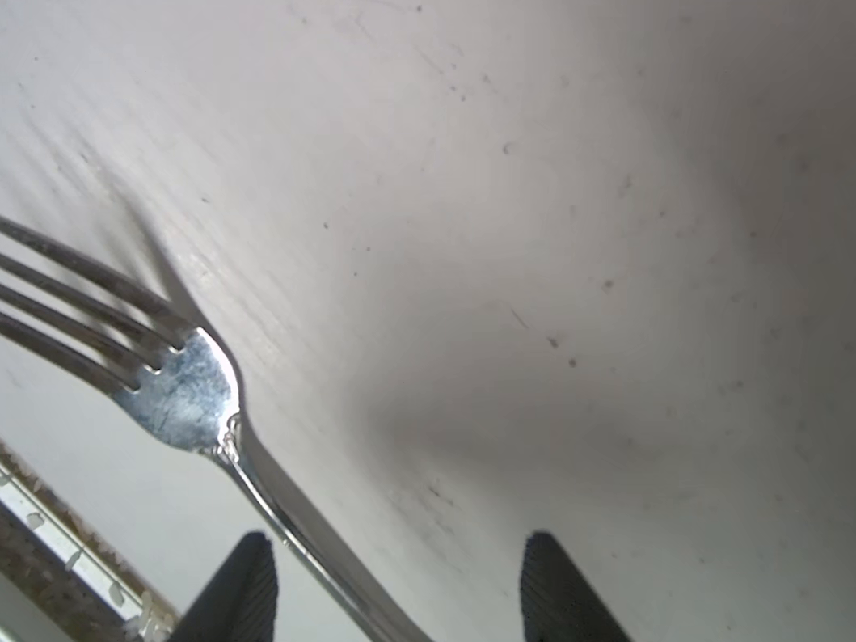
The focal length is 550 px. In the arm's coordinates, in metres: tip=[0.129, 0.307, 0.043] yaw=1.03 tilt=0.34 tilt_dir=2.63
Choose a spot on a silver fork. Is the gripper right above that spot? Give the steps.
Silver fork: at (170, 376)
Spot straight below the gripper: (400, 461)
Gap right in the image ≈ -0.054 m
Gap up in the image ≈ 0.020 m
Image right, in the arm's axes = (cos(yaw), sin(yaw)) = (cos(1.03), sin(1.03)) = (0.515, 0.857)
Image up, in the arm's axes = (-sin(yaw), cos(yaw)) = (-0.857, 0.515)
Move = gap right × image right + gap up × image up = -0.054 × (0.515, 0.857) + 0.020 × (-0.857, 0.515) = (-0.045, -0.036) m
Target = tip + move = (0.129, 0.307) + (-0.045, -0.036) = (0.084, 0.271) m
Distance to move = √((-0.045)² + (-0.036)²) = 0.058 m
Lined up (within 0.02 m)? 0.058 ≥ 0.02, so no
